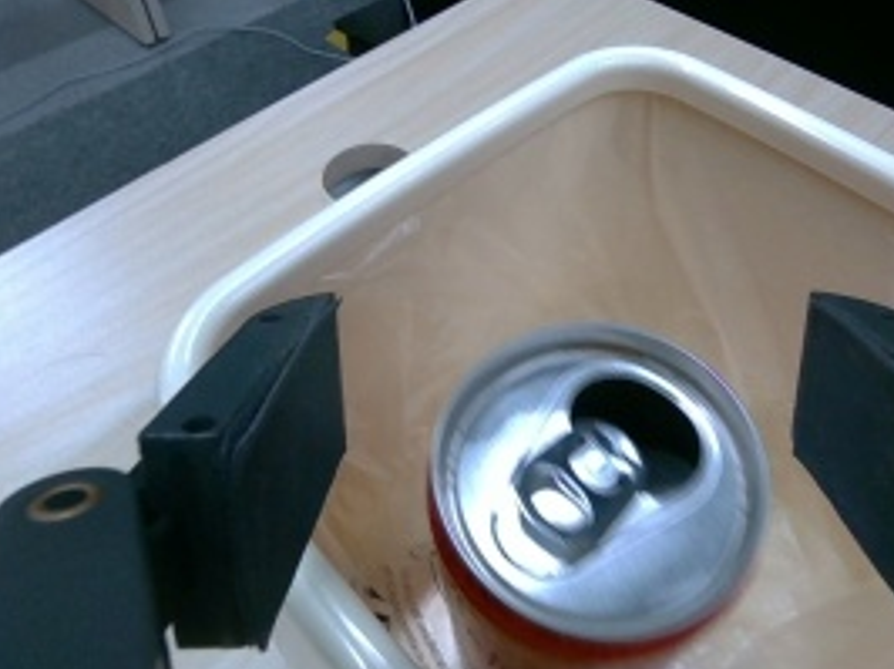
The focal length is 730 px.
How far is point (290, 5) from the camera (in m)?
1.683
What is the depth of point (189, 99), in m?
1.459
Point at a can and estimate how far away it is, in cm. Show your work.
Location: (599, 472)
Edges: (431, 509), (764, 509)
Span in pixels = 764 - 431 = 333 px
True span ~ 5.2 cm
Distance = focal length * true span / span in pixels = 730 * 5.2 / 333 = 11.4 cm
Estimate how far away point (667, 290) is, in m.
0.236
